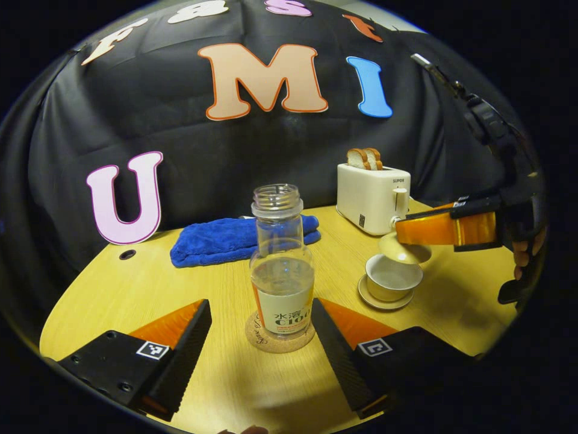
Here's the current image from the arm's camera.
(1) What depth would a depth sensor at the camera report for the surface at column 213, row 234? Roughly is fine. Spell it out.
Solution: Thirty-nine centimetres.
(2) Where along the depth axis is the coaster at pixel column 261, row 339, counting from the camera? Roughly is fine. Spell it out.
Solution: Seventeen centimetres.
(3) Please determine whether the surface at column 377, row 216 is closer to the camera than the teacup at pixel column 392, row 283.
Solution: No.
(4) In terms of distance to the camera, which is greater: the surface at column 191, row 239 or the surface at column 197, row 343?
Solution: The surface at column 191, row 239.
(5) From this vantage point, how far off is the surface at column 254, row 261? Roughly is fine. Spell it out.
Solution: Fifteen centimetres.
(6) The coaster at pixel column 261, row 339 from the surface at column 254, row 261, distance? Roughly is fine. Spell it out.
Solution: Twelve centimetres.
